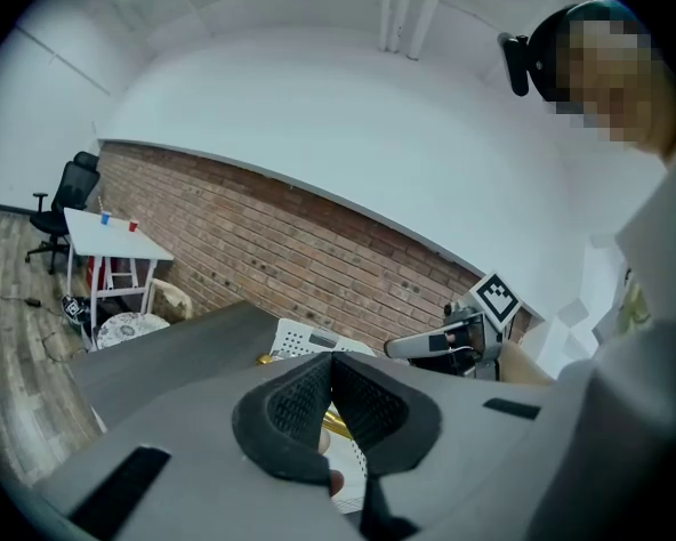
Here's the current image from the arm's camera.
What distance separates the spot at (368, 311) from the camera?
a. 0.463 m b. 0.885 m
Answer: b. 0.885 m
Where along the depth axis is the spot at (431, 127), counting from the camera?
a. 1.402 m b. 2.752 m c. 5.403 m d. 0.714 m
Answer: d. 0.714 m
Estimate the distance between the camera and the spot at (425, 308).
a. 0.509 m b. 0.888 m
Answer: b. 0.888 m
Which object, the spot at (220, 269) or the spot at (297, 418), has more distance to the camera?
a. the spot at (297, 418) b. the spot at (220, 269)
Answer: b. the spot at (220, 269)
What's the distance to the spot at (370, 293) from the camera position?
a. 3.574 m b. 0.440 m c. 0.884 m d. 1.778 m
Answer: c. 0.884 m
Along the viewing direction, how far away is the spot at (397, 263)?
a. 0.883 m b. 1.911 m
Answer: a. 0.883 m
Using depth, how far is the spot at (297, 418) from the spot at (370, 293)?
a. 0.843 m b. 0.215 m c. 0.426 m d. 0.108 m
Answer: a. 0.843 m
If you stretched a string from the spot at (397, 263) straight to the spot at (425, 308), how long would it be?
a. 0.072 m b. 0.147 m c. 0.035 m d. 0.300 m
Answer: d. 0.300 m
